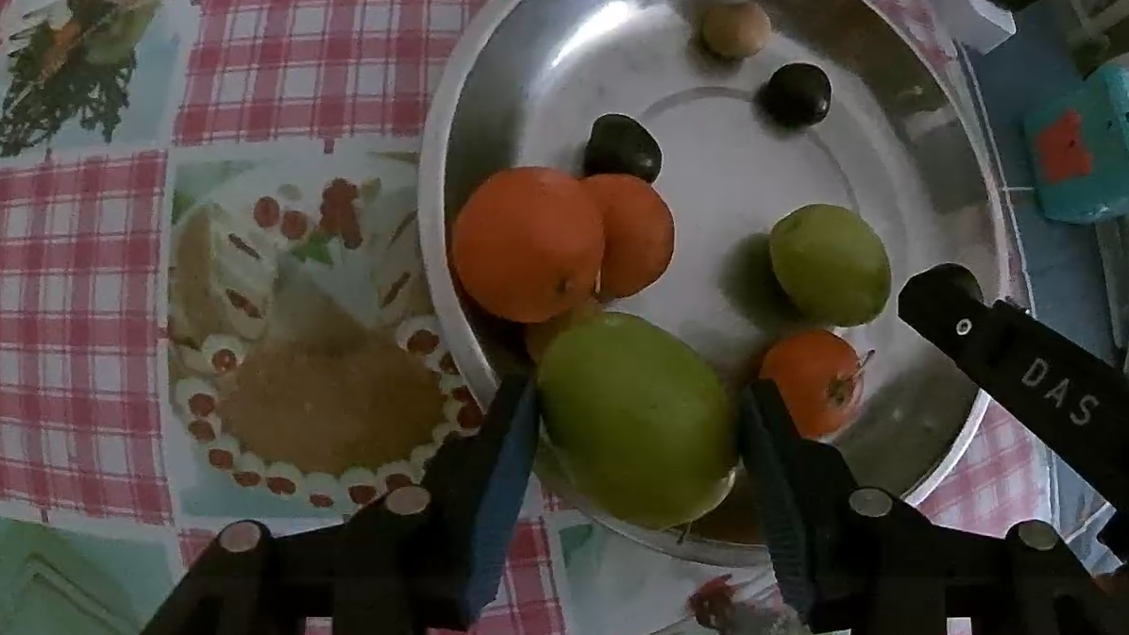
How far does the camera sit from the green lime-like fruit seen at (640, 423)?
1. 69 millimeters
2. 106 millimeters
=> 2. 106 millimeters
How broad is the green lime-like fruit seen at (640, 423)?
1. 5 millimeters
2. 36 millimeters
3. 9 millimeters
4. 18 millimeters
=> 2. 36 millimeters
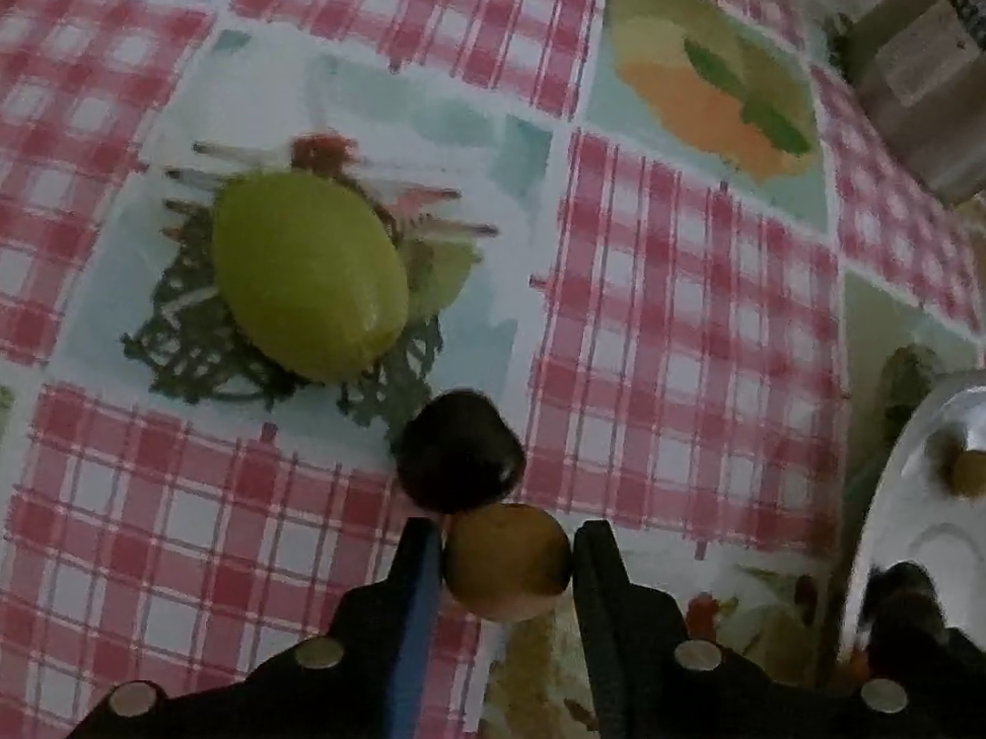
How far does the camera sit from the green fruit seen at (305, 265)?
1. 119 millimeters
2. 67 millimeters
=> 1. 119 millimeters
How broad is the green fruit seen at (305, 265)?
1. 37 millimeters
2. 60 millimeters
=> 1. 37 millimeters
